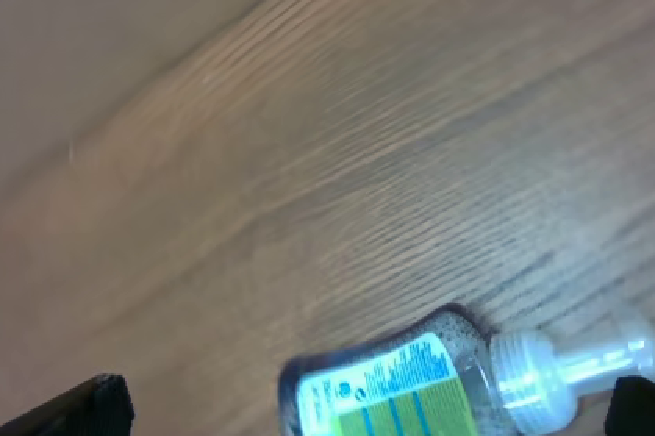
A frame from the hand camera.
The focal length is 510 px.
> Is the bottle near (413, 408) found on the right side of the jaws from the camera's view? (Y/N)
Y.
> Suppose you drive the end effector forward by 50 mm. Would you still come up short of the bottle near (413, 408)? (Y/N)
Y.
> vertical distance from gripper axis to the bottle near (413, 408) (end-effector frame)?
87 mm down.
